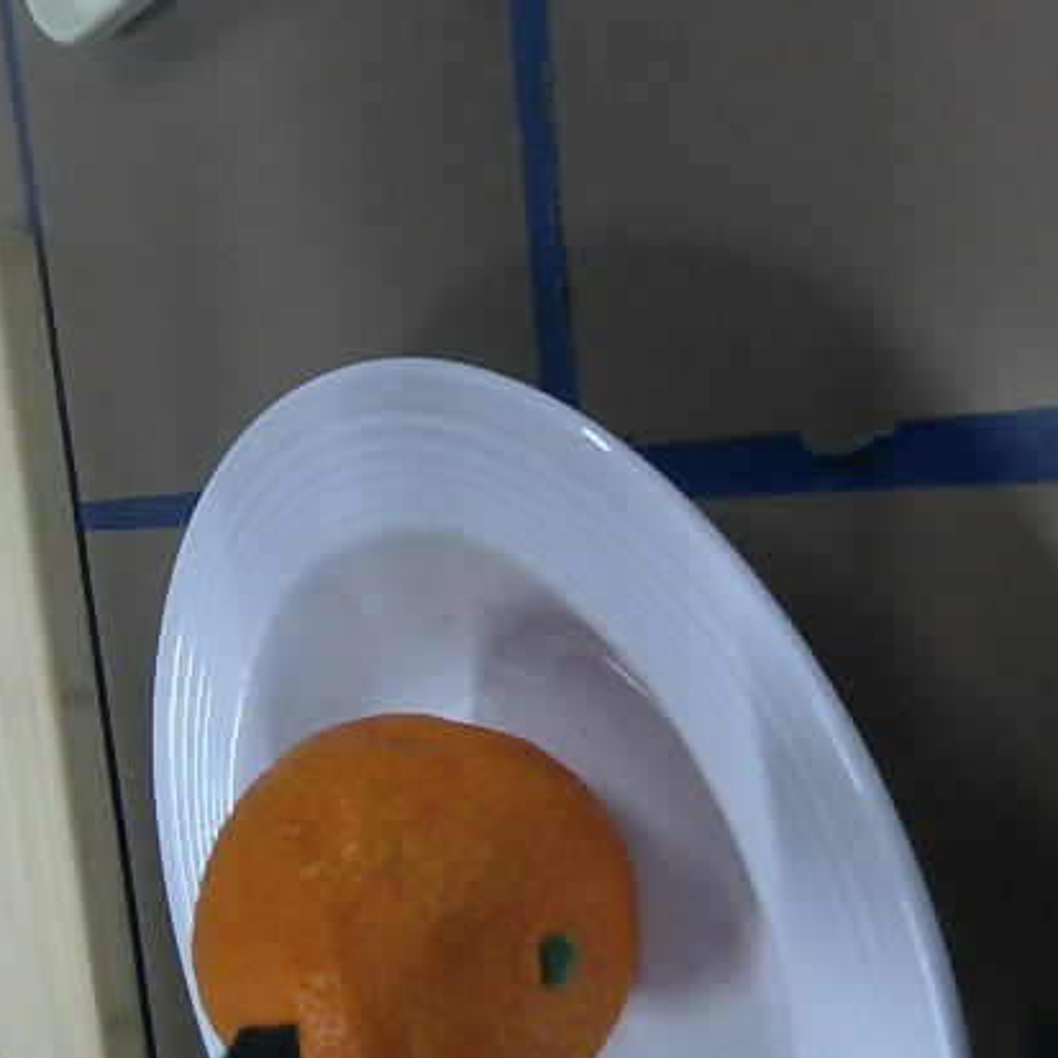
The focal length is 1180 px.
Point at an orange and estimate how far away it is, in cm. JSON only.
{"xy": [416, 897], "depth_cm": 17.9}
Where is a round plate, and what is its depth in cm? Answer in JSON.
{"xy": [426, 539], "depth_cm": 21.5}
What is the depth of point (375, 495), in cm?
21.9
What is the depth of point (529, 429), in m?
0.18
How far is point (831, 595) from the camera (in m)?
0.18
